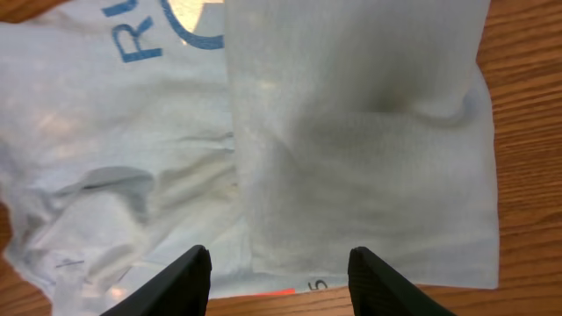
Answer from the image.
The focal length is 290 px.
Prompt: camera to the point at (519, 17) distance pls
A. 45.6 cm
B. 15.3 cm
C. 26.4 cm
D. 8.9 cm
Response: B. 15.3 cm

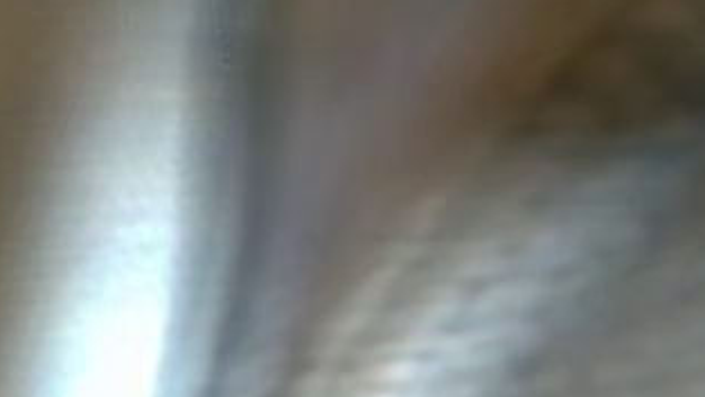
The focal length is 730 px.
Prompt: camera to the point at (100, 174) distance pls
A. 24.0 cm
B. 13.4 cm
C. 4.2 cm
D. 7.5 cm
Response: D. 7.5 cm

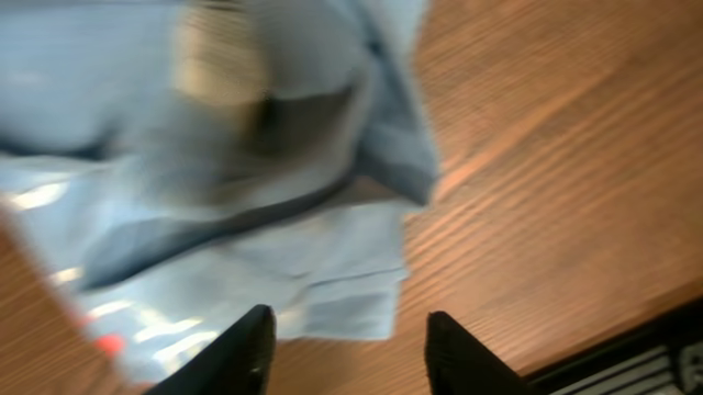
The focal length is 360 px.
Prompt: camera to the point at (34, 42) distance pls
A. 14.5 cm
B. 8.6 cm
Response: A. 14.5 cm

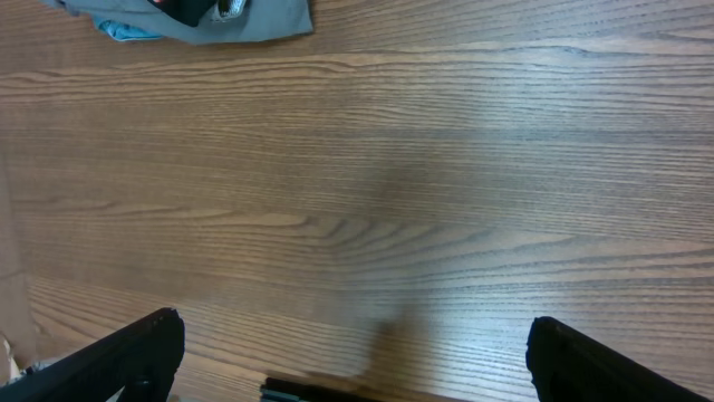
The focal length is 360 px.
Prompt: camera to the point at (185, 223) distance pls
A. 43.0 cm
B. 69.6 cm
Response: A. 43.0 cm

